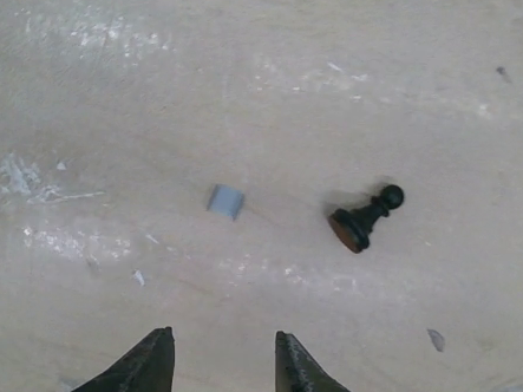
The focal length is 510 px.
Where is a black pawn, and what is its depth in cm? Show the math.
Position in the image: (352, 223)
Opposite edges: (338, 235), (402, 204)
Apparent span = √((402 - 338)² + (235 - 204)²) = 71 px
True span ≈ 3.1 cm
Depth = focal length · true span / apparent span = 510 · 3.1 / 71 = 22.3 cm
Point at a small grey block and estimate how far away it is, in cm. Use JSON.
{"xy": [227, 197], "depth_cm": 22.1}
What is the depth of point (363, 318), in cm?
24.4
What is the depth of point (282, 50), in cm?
20.3
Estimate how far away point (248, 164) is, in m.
0.217
